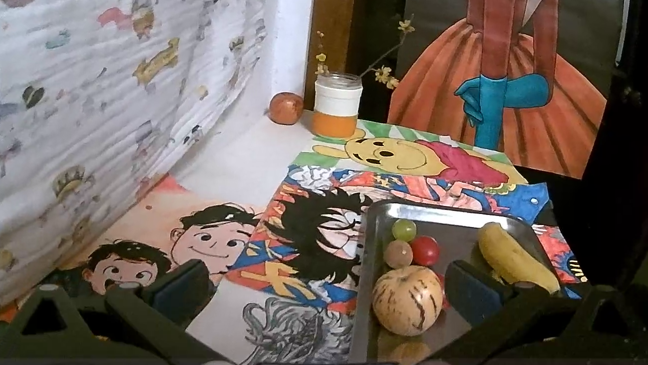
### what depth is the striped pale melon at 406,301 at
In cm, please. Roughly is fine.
24 centimeters

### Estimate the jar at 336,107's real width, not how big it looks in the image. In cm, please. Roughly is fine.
8 centimeters

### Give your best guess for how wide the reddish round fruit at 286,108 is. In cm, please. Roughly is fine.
7 centimeters

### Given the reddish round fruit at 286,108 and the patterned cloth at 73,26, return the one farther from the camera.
the reddish round fruit

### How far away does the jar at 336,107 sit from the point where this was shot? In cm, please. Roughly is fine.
64 centimeters

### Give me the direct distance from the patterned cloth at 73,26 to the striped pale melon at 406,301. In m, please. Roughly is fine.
0.31 meters

